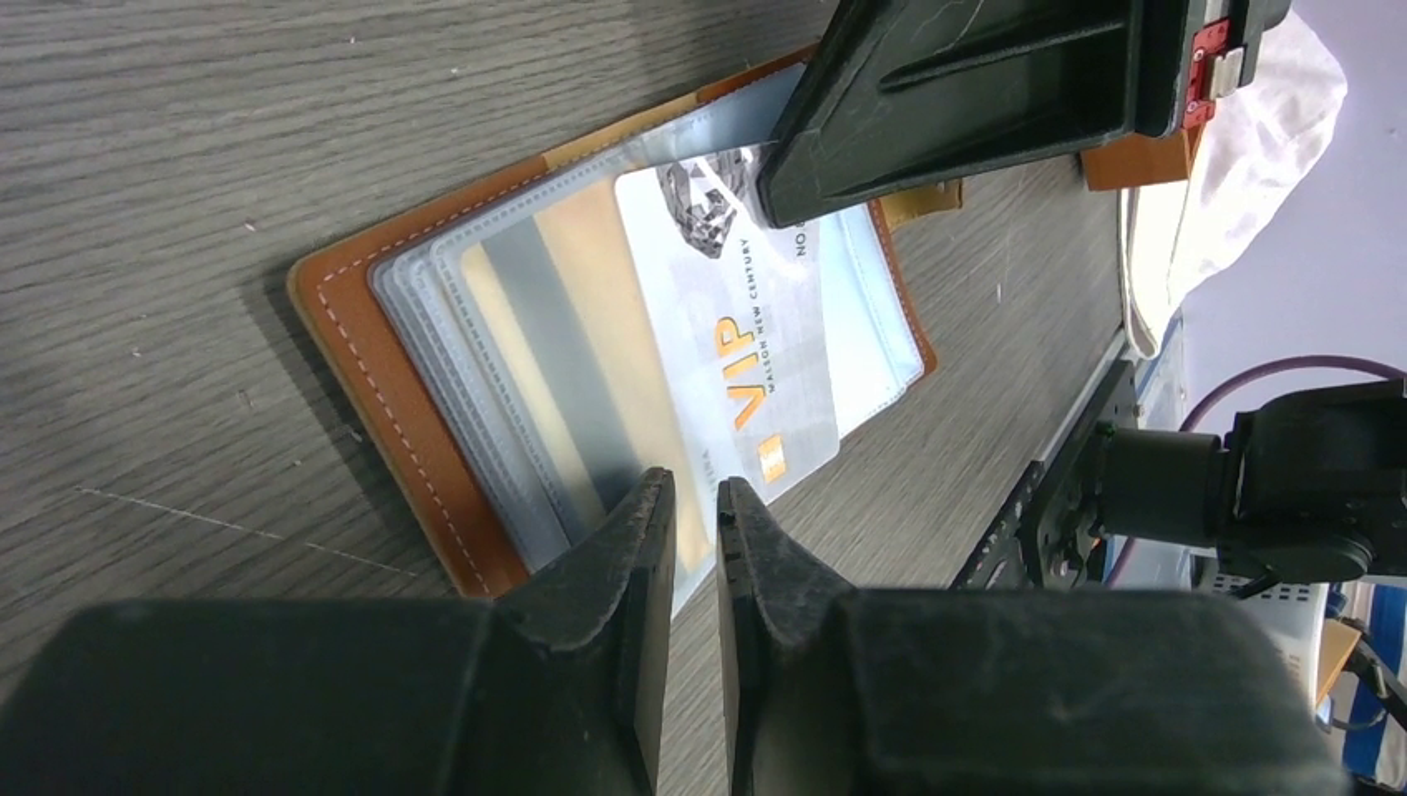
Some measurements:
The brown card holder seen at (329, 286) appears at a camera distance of 10.8 centimeters.
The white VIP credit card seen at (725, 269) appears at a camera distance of 16.2 centimeters.
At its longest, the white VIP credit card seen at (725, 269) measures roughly 8.4 centimeters.
